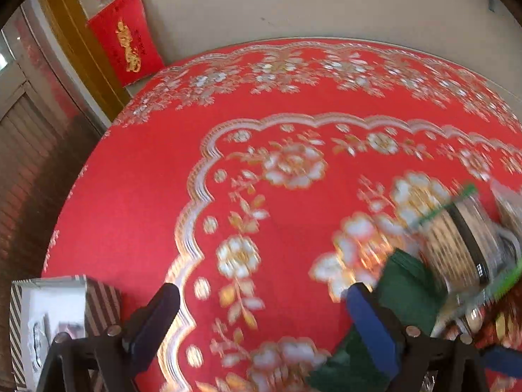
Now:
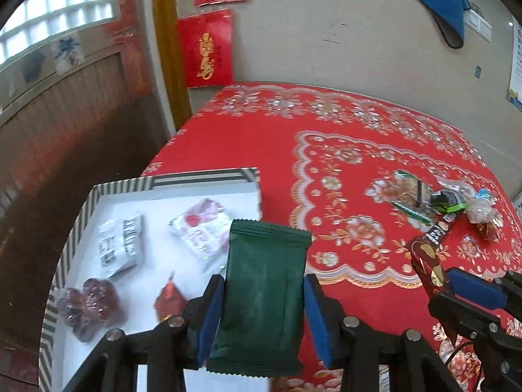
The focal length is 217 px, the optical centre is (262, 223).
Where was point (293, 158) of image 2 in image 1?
[184, 198]
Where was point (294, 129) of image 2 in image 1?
[208, 124]
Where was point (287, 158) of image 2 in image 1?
[176, 199]
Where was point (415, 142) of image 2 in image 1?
[432, 103]
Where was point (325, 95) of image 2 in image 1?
[281, 49]
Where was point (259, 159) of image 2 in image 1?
[136, 212]
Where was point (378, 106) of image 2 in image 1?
[367, 49]
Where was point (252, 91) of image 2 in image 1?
[179, 72]
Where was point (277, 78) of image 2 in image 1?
[220, 43]
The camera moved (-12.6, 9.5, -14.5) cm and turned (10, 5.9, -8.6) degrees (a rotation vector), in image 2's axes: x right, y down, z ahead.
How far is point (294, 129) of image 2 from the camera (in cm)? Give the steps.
Match in image 1: (208, 124)
Lens distortion: too large to triangulate
Estimated depth ≈ 36.2 cm
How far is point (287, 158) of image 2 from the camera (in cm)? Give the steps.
Match in image 1: (176, 199)
Lens distortion: too large to triangulate
Estimated depth ≈ 30.6 cm
